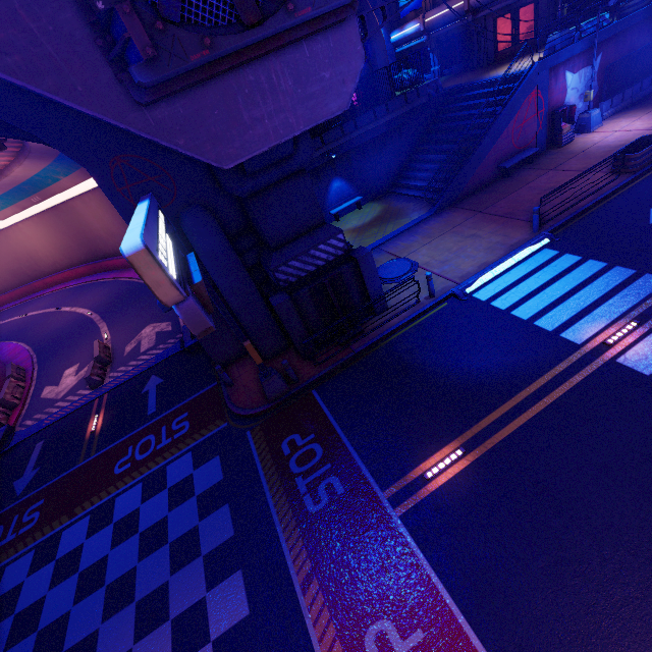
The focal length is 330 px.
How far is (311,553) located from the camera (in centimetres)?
751

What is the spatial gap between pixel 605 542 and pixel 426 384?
5.00m

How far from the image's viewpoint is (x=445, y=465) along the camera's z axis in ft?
26.0

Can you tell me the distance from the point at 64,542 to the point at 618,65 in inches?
1365

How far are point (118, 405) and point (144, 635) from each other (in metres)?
9.98

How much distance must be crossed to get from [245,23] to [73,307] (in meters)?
34.0

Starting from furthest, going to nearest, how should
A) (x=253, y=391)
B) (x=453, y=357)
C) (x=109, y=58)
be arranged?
(x=253, y=391)
(x=453, y=357)
(x=109, y=58)

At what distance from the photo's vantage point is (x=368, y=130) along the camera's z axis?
21.2 metres

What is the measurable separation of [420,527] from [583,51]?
84.3ft

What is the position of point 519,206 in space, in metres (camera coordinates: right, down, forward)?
(9.36, -5.80, 15.80)

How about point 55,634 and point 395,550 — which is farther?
point 55,634

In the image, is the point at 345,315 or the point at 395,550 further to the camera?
the point at 345,315

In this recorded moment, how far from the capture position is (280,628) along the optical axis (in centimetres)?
666

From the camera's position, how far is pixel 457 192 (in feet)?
60.3

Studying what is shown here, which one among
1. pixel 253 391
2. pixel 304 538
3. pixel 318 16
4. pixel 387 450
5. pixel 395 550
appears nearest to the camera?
pixel 318 16

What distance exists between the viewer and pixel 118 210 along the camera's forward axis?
416 inches

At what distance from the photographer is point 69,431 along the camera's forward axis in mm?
14906

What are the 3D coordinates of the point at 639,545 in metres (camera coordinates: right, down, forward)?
(5.54, 3.88, 5.76)

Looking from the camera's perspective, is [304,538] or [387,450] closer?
[304,538]

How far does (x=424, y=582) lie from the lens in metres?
6.41

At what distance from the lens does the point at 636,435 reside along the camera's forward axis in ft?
23.1

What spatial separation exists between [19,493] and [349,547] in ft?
45.2

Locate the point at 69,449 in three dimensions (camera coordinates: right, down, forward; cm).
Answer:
(-1087, 525, 1383)
